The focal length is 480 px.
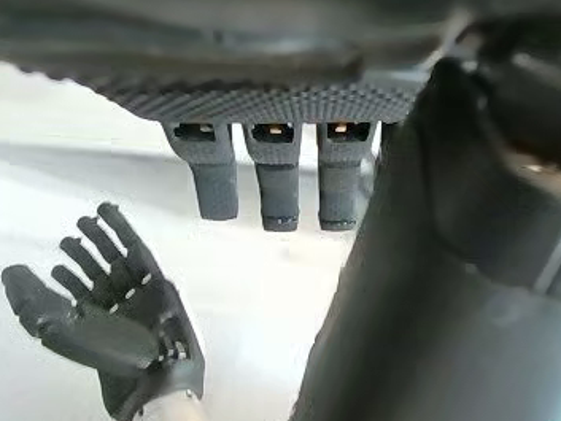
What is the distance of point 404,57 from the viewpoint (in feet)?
0.195

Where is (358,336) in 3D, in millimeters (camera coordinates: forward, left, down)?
(64, -10, 17)

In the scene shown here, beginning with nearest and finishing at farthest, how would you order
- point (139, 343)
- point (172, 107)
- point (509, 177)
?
point (509, 177)
point (172, 107)
point (139, 343)

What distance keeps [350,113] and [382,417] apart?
51 millimetres

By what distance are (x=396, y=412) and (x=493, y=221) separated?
30 mm

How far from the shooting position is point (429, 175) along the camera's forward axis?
0.181 feet

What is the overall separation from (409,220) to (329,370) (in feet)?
0.091

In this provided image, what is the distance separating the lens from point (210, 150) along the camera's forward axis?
0.132m

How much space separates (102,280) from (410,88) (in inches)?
17.26

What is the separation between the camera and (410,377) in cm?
5.9

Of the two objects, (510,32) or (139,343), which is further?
(139,343)

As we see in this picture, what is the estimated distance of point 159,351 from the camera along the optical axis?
0.413 metres

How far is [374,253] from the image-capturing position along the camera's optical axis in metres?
0.062

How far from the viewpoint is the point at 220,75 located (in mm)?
69

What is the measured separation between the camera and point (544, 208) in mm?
46

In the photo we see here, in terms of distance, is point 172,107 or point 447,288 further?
point 172,107

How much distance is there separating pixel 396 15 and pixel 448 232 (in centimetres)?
2.3

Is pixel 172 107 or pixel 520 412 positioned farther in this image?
pixel 172 107

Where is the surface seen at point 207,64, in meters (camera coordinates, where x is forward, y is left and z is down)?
(0.064, 0.009, -0.018)

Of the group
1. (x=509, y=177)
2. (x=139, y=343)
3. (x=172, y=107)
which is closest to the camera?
(x=509, y=177)

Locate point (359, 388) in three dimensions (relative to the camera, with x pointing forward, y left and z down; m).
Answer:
(0.064, -0.011, 0.025)

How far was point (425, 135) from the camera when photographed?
57 mm
